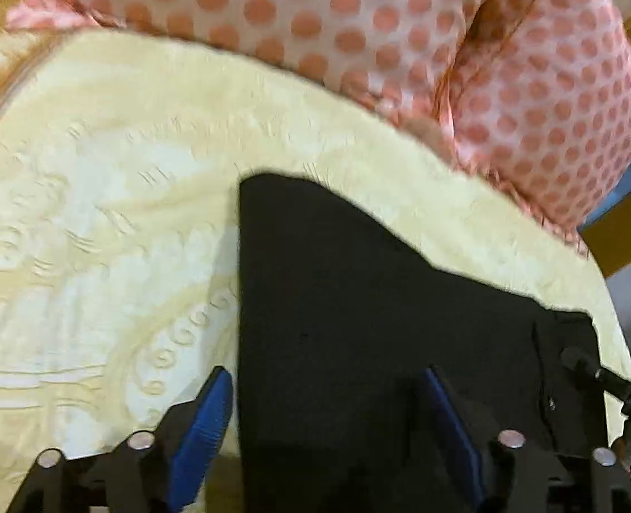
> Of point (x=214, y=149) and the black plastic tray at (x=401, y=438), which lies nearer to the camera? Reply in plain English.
The camera can't see the black plastic tray from here.
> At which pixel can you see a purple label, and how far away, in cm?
The camera can't see the purple label from here.
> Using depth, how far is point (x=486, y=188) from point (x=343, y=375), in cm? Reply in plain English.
My estimate is 35.8 centimetres.
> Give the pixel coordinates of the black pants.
(x=386, y=324)
